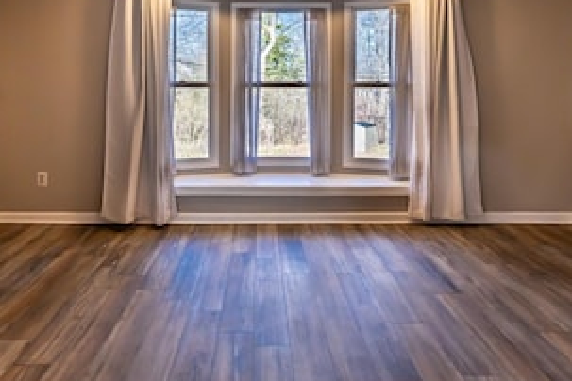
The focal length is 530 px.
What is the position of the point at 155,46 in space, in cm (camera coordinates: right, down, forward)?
(-115, -128, 445)

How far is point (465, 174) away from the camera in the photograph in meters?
4.81

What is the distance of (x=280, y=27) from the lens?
5.00 m

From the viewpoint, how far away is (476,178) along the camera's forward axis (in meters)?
4.82

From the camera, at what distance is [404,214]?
500 cm

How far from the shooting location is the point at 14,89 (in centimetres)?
451

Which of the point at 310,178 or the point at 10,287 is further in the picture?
the point at 310,178

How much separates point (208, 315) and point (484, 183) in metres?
2.99

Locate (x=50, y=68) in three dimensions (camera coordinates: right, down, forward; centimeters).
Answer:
(-213, -110, 451)

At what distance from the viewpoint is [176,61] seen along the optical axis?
16.1 ft

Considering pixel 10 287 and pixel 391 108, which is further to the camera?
pixel 391 108

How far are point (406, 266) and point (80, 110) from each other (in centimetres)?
305

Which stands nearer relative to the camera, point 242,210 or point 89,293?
point 89,293

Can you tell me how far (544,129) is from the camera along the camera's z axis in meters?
4.85

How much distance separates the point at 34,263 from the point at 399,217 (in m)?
3.08

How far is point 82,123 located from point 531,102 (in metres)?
4.05

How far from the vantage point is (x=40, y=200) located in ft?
15.6

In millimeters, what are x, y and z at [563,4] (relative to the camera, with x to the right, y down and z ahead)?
(2470, -1675, 4646)

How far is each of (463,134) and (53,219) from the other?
3756mm

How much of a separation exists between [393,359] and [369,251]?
5.27 ft

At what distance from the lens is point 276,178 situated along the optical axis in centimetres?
513
